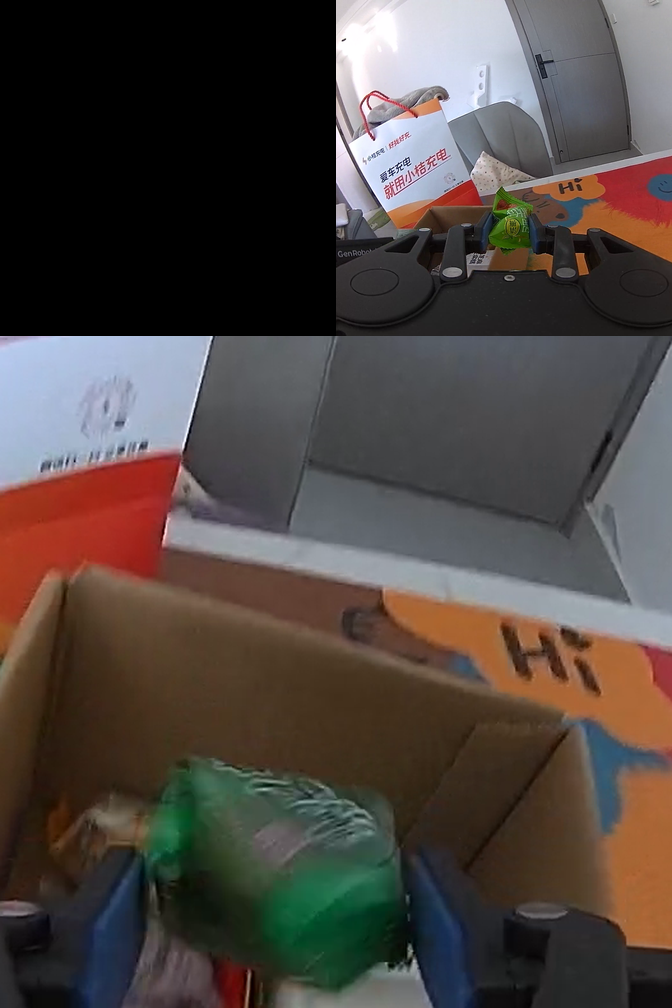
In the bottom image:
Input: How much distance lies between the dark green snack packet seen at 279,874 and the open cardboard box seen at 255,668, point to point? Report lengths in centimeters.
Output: 13.2 centimeters
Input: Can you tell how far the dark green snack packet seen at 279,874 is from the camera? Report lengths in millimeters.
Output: 133 millimeters
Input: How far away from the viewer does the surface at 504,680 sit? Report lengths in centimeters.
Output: 44.7 centimeters
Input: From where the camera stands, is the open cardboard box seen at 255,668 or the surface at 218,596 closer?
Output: the open cardboard box seen at 255,668
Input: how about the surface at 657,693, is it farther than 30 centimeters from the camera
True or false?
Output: true
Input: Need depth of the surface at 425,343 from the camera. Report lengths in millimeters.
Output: 1853 millimeters
